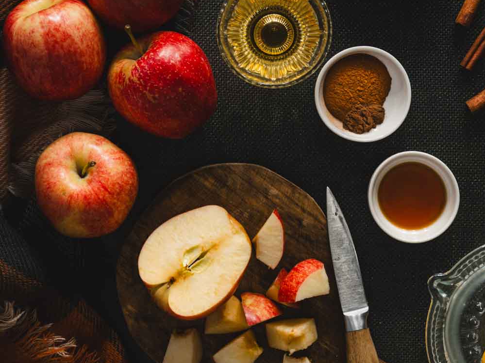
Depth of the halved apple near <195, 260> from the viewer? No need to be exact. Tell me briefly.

61 cm or so.

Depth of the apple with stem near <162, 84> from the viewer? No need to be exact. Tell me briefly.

58 cm or so.

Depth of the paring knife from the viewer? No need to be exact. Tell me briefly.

62 cm or so.

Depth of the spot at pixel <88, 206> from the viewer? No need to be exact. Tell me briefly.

58 cm or so.

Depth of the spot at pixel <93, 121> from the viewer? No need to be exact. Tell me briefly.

63 cm or so.

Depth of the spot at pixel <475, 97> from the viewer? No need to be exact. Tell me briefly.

65 cm or so.

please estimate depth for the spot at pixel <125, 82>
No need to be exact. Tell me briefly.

Roughly 59 cm.

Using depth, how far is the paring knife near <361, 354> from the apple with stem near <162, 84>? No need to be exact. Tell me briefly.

They're about 23 cm apart.

